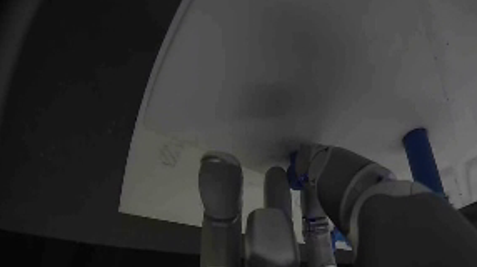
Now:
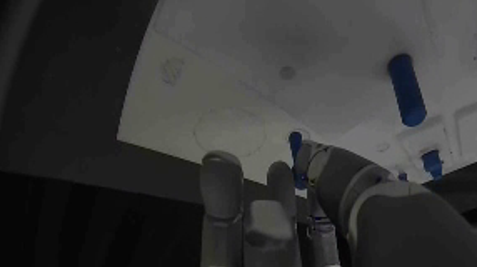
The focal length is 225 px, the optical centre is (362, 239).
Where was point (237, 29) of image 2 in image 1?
[237, 120]
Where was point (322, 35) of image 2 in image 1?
[333, 120]
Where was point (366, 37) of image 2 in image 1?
[380, 117]
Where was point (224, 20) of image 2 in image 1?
[221, 113]
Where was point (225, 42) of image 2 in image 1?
[226, 133]
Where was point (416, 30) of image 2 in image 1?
[433, 105]
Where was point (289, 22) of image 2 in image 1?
[295, 110]
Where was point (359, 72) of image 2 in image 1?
[372, 148]
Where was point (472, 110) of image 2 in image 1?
out of view
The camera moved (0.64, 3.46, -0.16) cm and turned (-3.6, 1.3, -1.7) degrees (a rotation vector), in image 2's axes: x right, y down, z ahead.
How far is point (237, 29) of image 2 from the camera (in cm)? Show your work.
Same point in image 1: (237, 120)
Lens distortion: too large to triangulate
Estimated depth ≈ 8.3 cm
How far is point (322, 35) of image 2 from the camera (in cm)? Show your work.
Same point in image 1: (333, 120)
Lens distortion: too large to triangulate
Estimated depth ≈ 10.1 cm
